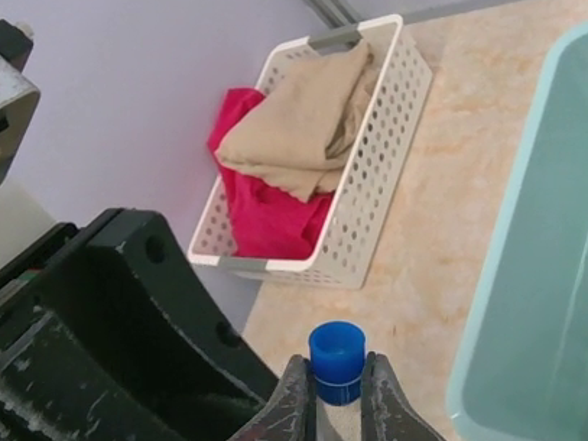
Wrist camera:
Hey, how wide's the blue cap? Answer in m.
Answer: 0.011m, roughly.
In this picture, how far from the camera is the blue cap? Answer in m.
Answer: It's about 0.135m away.
